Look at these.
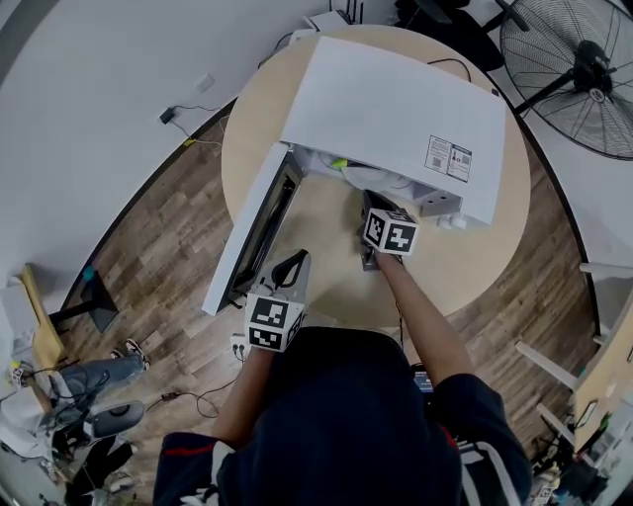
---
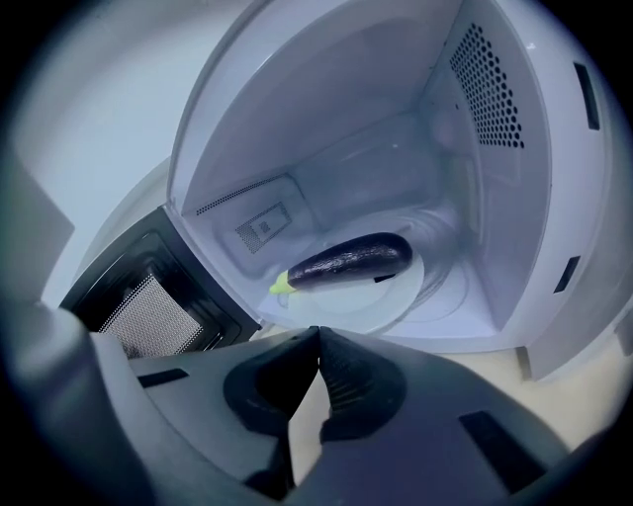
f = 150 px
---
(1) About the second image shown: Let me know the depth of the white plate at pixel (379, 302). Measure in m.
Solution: 0.144 m
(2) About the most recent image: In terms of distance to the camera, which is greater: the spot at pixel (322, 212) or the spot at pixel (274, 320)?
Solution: the spot at pixel (322, 212)
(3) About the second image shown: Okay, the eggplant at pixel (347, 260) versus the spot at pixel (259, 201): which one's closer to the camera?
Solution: the eggplant at pixel (347, 260)
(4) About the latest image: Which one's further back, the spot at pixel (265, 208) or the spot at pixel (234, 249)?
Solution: the spot at pixel (265, 208)
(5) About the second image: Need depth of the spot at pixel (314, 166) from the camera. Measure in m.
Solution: 0.291 m
